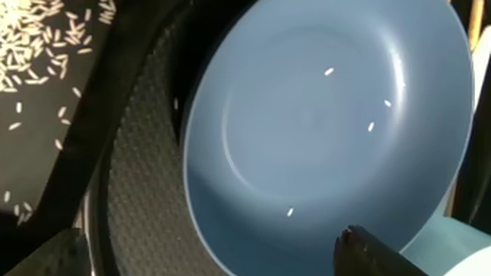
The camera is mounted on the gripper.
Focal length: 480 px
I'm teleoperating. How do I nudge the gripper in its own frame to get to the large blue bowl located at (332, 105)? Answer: 79 millimetres right, then 80 millimetres down, then 208 millimetres forward.
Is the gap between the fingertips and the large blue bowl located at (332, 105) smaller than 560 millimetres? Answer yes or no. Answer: Yes.
